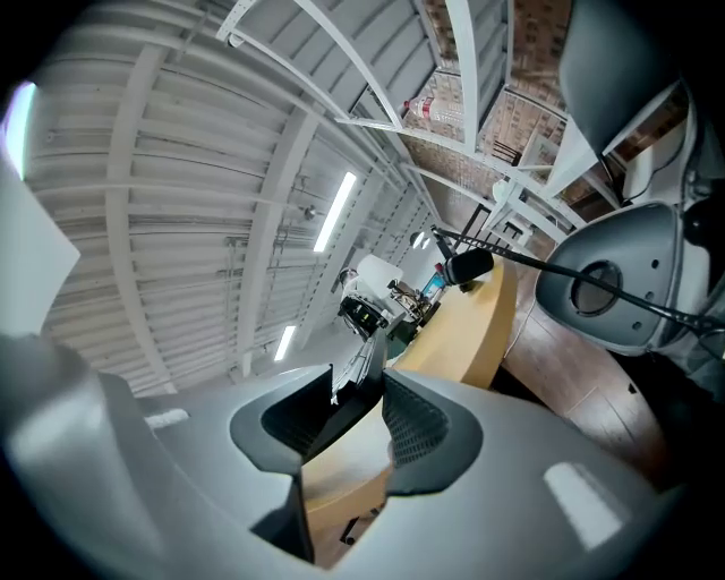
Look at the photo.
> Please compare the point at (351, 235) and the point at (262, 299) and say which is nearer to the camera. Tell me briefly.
Looks like the point at (262, 299).
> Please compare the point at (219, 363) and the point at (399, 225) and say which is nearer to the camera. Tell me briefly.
Looks like the point at (219, 363).
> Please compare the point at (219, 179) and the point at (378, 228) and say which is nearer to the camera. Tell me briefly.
Looks like the point at (219, 179).
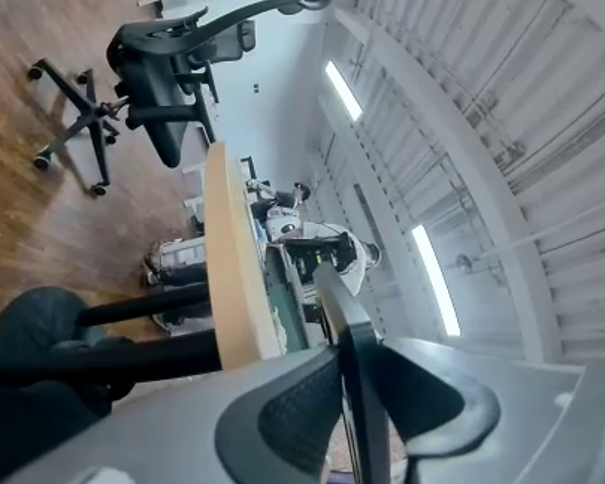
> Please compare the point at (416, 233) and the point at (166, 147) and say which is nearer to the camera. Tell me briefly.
Looks like the point at (166, 147).
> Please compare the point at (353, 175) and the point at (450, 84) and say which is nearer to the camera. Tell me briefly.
Looks like the point at (450, 84).
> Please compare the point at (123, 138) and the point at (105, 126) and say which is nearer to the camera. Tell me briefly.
Looks like the point at (105, 126).
